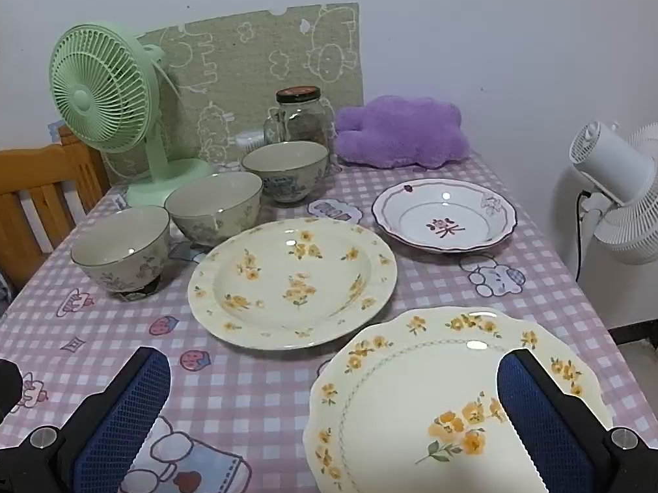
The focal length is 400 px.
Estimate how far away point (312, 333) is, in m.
0.32
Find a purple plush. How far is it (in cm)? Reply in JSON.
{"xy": [392, 131], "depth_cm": 64.1}
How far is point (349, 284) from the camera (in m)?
0.40
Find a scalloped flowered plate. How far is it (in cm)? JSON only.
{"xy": [417, 457], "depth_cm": 24.7}
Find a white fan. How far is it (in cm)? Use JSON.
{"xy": [652, 178], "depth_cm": 54.0}
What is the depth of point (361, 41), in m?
0.65
